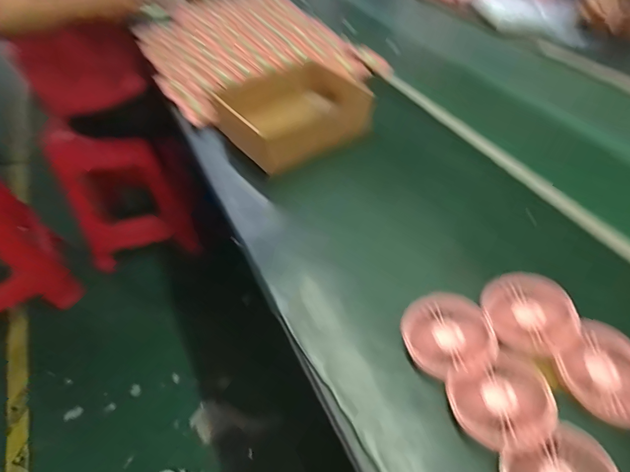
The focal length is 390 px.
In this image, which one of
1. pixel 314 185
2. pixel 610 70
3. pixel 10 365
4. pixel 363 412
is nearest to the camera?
pixel 363 412

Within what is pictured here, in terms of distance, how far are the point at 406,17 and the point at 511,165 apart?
3.410 ft

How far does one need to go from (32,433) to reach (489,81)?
64.03 inches

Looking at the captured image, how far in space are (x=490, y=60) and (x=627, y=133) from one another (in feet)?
1.544

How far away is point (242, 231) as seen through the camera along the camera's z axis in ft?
1.689

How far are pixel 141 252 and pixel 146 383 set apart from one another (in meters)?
0.439

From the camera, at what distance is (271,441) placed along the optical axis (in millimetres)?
1002

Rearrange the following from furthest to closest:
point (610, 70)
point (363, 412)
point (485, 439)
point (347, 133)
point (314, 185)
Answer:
point (610, 70) > point (347, 133) > point (314, 185) > point (363, 412) > point (485, 439)

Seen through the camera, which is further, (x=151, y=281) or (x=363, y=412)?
(x=151, y=281)

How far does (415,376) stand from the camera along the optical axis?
370mm

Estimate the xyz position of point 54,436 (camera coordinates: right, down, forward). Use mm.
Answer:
(-631, 490, 1005)

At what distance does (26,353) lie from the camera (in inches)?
45.59

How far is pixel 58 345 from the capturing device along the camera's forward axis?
116.6 centimetres

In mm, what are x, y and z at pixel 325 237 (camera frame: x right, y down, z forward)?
(16, 2, 561)

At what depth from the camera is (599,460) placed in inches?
11.61

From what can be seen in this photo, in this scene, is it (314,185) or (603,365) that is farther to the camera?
(314,185)

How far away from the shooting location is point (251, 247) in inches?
20.30

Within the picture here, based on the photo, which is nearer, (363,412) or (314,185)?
(363,412)

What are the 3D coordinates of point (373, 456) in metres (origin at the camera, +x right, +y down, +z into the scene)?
(0.052, 0.192, 0.334)

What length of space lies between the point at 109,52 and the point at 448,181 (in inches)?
38.09

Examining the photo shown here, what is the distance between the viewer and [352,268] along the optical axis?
1.864ft

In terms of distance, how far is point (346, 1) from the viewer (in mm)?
1506

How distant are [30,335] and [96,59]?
0.790 metres
